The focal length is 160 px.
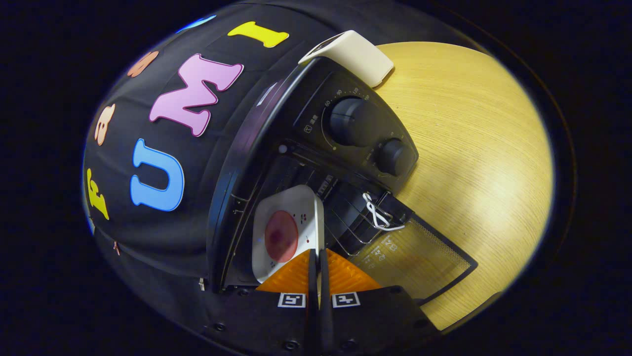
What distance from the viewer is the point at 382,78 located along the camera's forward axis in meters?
0.27

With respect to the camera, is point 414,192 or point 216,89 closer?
point 414,192

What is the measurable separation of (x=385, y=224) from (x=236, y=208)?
0.14 m

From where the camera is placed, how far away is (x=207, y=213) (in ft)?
2.04

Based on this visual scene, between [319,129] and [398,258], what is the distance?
19.9cm

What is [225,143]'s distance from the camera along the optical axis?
547mm

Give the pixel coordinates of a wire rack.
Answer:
[342, 225]

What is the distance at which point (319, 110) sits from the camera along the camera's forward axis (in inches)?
3.51

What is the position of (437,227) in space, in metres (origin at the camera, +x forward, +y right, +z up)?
(0.151, 0.141, -0.060)

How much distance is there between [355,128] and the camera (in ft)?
0.30

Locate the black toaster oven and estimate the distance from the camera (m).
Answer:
(316, 143), 0.101 m

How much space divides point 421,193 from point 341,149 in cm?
14.2

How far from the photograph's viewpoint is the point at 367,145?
0.351 feet

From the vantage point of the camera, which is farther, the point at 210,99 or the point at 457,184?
the point at 210,99

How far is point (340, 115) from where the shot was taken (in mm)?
89

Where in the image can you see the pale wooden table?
[474,148]

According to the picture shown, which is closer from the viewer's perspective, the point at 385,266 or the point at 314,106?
the point at 314,106

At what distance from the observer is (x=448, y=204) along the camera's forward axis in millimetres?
148

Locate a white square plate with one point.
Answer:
[286, 232]

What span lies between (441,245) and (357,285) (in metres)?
0.13

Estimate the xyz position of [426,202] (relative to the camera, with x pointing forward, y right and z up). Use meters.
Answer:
(0.173, 0.134, -0.026)
